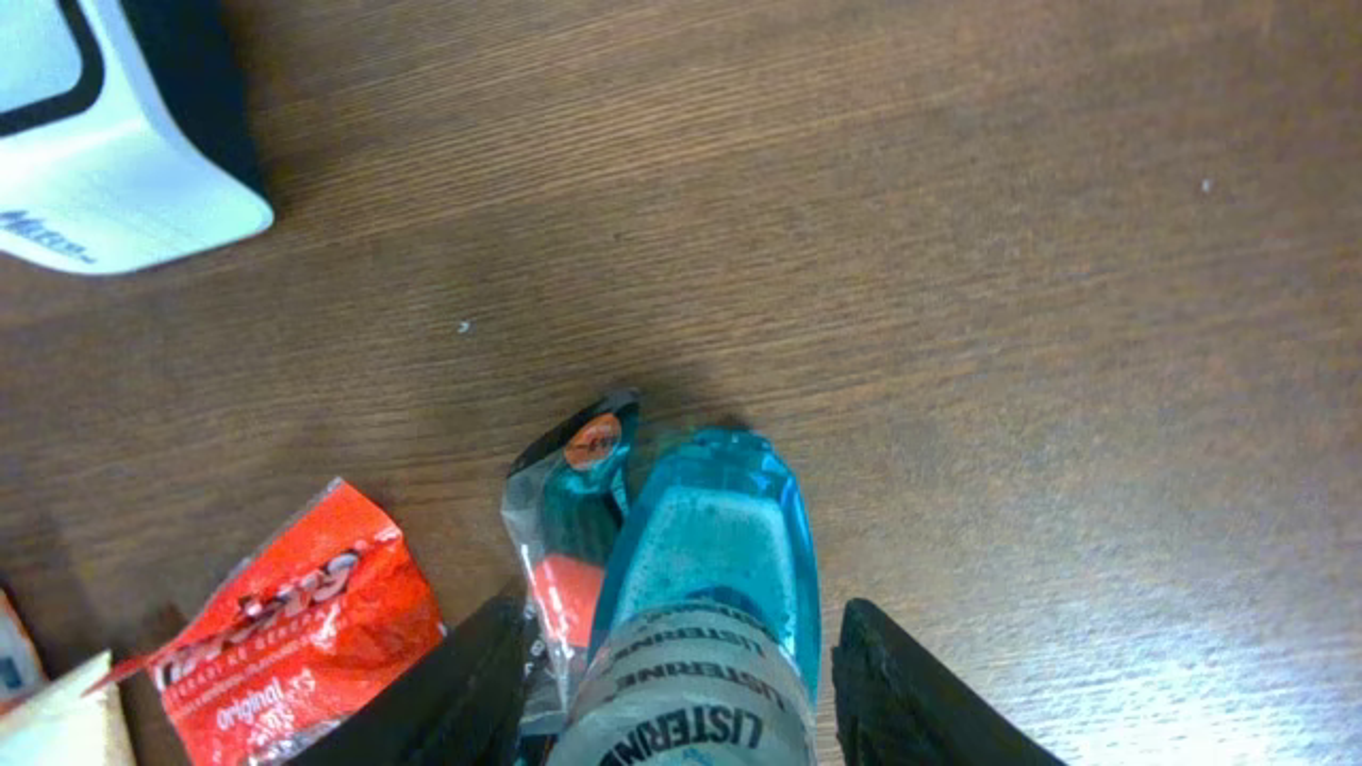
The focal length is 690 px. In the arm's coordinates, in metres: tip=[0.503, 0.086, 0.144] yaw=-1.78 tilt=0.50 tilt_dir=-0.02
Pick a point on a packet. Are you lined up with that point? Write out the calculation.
Packet: pixel (313, 626)
Where the gripper would land: (673, 634)
Offset right in the picture ≈ -0.128 m
Offset up in the picture ≈ -0.035 m
Picture right, in the arm's axes = (cos(yaw), sin(yaw)) = (cos(-1.78), sin(-1.78)) = (-0.208, -0.978)
Picture up, in the arm's axes = (-sin(yaw), cos(yaw)) = (0.978, -0.208)
Move = offset right × picture right + offset up × picture up = -0.128 × (-0.208, -0.978) + (-0.035) × (0.978, -0.208) = (-0.008, 0.132) m
New position = tip + move = (0.503, 0.086) + (-0.008, 0.132) = (0.495, 0.218) m
Length of the move = √((-0.008)² + 0.132²) = 0.132 m
Lined up (within 0.02 m)? 0.132 ≥ 0.02, so no
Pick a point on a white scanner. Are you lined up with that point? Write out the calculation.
White scanner: pixel (130, 173)
Where the gripper would land: (673, 634)
Offset right in the picture ≈ -0.183 m
Offset up in the picture ≈ 0.107 m
Picture right, in the arm's axes = (cos(yaw), sin(yaw)) = (cos(-1.78), sin(-1.78)) = (-0.208, -0.978)
Picture up, in the arm's axes = (-sin(yaw), cos(yaw)) = (0.978, -0.208)
Move = offset right × picture right + offset up × picture up = -0.183 × (-0.208, -0.978) + 0.107 × (0.978, -0.208) = (0.143, 0.157) m
New position = tip + move = (0.503, 0.086) + (0.143, 0.157) = (0.646, 0.243) m
Length of the move = √(0.143² + 0.157²) = 0.212 m
Lined up (within 0.02 m)? 0.212 ≥ 0.02, so no
